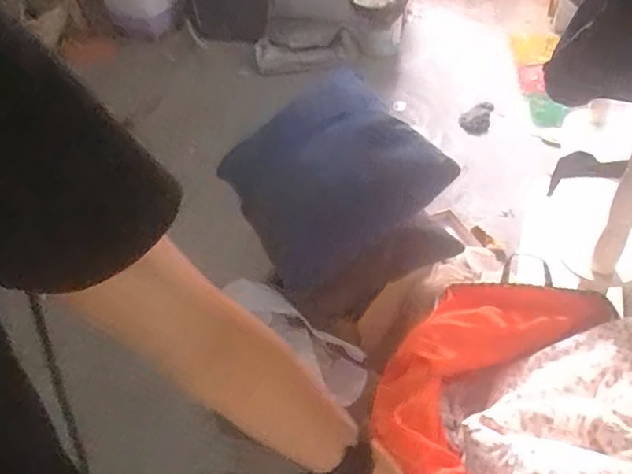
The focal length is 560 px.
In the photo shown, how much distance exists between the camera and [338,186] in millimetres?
1567

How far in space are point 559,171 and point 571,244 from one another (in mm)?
358

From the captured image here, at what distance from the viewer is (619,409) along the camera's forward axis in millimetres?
1073

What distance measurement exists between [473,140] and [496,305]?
42.51 inches

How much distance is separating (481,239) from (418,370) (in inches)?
28.01

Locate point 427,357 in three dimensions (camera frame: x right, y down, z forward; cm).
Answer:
(25.9, 27.9, 130.2)

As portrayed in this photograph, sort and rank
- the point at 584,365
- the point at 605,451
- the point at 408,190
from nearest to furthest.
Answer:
the point at 605,451, the point at 584,365, the point at 408,190

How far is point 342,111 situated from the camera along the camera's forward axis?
4.992 ft

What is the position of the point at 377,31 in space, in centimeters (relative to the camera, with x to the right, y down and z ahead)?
(29.2, -97.3, 267.3)

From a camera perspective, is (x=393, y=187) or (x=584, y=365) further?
(x=393, y=187)

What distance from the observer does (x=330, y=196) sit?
5.198ft

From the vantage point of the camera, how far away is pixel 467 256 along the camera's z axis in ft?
5.484

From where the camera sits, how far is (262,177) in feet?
5.517

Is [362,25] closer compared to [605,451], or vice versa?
[605,451]

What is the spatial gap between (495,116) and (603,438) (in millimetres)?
1664

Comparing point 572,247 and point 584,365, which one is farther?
point 572,247

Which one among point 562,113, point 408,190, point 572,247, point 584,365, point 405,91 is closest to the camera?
point 584,365

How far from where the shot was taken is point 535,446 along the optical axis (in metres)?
0.995

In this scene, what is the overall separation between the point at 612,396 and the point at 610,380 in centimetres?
4.3

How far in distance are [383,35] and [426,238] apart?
4.835ft

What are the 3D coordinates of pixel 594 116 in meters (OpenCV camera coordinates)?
(0.876, -0.380, 1.762)

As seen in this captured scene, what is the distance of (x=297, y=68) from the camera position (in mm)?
2822

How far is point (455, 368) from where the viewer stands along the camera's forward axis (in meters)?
1.427
